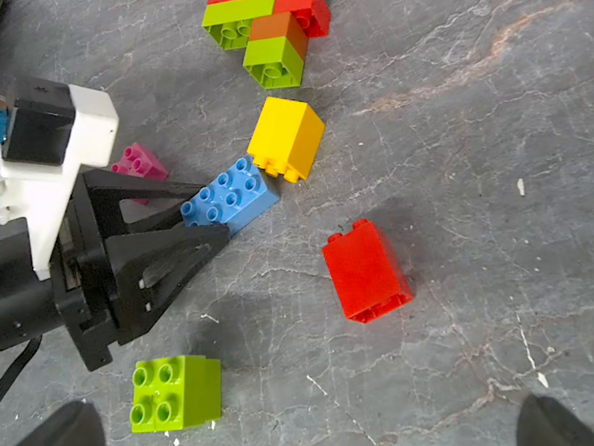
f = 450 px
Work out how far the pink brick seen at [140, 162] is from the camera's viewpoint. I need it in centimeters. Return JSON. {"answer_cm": 34.5}
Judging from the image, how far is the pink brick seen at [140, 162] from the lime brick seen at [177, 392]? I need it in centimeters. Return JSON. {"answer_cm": 17.5}
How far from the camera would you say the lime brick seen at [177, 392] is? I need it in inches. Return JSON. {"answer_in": 8.8}
